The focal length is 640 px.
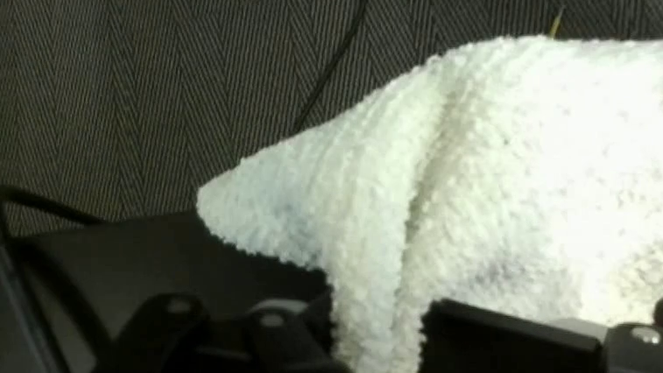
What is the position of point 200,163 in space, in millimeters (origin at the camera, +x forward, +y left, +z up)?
(1026, 214, 38)

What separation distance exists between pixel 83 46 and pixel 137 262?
0.988m

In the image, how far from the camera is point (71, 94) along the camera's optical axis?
1.083 metres

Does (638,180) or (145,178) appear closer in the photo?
(638,180)

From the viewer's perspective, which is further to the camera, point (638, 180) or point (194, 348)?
point (638, 180)

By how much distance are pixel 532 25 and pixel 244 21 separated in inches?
17.26

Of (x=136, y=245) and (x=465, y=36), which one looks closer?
(x=136, y=245)

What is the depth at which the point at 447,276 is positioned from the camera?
0.139 meters

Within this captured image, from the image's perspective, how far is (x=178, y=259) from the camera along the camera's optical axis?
216 mm

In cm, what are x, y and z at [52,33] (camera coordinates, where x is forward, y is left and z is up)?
(110.8, 50.0, 27.4)

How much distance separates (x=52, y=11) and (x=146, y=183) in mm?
375

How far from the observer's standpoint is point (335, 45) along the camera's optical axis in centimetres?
101.3

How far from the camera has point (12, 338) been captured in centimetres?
21.2

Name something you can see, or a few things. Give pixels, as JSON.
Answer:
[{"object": "towel", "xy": [539, 176]}]

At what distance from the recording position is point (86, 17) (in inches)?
43.33

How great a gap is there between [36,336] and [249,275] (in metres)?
0.074

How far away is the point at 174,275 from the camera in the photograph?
0.216 m

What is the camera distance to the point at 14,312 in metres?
0.215
